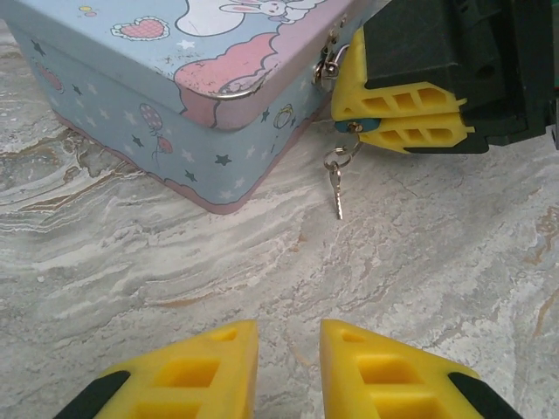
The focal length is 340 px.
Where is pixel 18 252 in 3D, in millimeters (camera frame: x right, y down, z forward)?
(-112, 19, 147)

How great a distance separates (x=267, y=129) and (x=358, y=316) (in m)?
0.09

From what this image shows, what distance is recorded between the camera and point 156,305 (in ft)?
0.47

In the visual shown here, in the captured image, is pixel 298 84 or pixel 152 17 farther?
pixel 298 84

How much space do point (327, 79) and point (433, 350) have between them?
0.445 feet

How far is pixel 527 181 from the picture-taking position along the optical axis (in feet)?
0.70

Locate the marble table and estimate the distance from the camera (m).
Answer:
(437, 263), 0.173 m

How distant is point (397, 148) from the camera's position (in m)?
0.17

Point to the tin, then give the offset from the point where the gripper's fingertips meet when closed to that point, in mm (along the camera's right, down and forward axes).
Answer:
[132, 131], offset (-68, -70, 61)

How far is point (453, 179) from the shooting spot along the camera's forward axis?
20.7 centimetres

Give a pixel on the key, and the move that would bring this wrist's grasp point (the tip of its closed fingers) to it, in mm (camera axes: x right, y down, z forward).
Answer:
(338, 195), offset (31, -42, 94)

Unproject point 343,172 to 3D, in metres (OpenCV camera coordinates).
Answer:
(0.038, -0.022, 0.199)

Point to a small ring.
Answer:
(336, 159)

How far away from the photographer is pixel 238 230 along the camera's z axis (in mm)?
168

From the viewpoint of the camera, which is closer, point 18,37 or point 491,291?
point 18,37

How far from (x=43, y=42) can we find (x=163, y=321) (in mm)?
123

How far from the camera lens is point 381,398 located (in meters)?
0.06

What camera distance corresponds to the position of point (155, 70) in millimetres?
115

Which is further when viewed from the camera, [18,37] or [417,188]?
[417,188]

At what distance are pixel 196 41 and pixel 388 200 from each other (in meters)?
0.13

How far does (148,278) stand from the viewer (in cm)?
14.9
